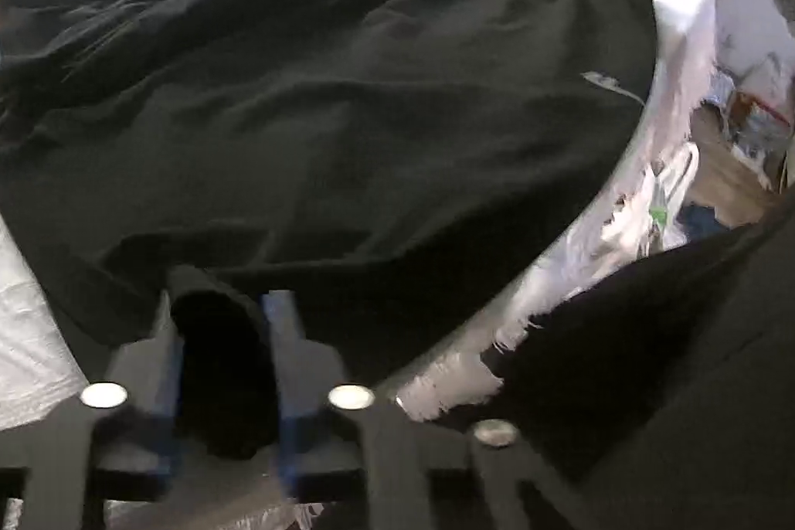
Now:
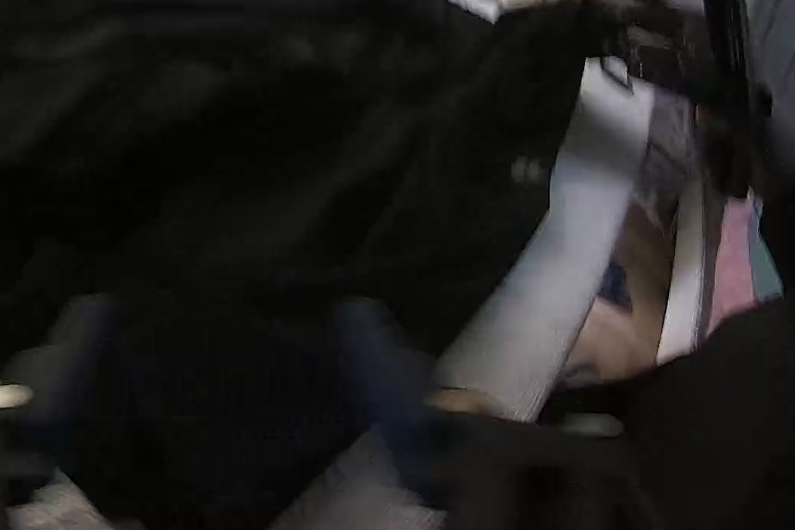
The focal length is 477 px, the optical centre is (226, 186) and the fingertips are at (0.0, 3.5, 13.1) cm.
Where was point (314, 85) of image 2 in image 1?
out of view
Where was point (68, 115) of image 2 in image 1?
[92, 31]
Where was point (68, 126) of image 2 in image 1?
[91, 37]
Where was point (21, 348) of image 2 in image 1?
[16, 169]
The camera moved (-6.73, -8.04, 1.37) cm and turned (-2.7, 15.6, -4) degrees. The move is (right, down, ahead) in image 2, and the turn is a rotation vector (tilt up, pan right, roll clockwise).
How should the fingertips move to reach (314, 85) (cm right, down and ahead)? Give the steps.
In image 1: out of view, so can't triangulate
Depth ~ 26.8 cm
Right of the camera ~ 5.0 cm
Down from the camera ~ -5.9 cm
From the fingertips = (right, down, depth) - fingertips = (5.0, -5.9, 26.8) - (0.0, 3.5, 13.1) = (5.0, -9.4, 13.7) cm
Between the fingers? no
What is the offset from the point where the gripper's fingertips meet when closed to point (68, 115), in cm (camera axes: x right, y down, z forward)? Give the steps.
In image 1: (92, 31)
Lens distortion: too large to triangulate
Depth ~ 22.6 cm
Right of the camera ~ -7.9 cm
Down from the camera ~ -3.5 cm
From the fingertips = (right, down, depth) - fingertips = (-7.9, -3.5, 22.6) - (0.0, 3.5, 13.1) = (-7.9, -7.0, 9.5) cm
Between the fingers? no
